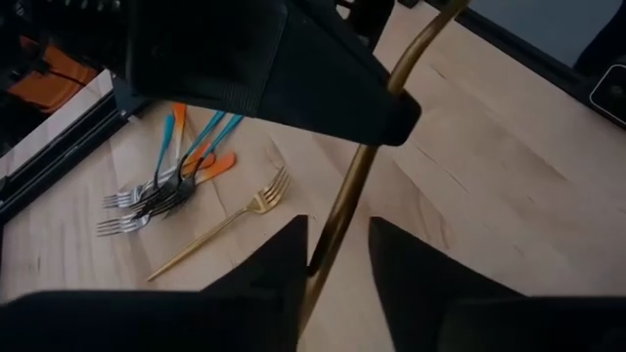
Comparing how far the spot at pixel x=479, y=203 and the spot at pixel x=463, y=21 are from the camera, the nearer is the spot at pixel x=479, y=203.
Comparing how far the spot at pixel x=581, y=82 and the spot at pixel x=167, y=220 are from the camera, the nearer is the spot at pixel x=581, y=82.
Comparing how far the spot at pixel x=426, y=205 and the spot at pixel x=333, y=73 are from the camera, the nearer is the spot at pixel x=333, y=73.
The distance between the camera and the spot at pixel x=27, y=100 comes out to 2044 millimetres.
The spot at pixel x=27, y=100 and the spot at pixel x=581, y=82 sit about 2786 millimetres from each other.
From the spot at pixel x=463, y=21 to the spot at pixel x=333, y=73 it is 332 millimetres.
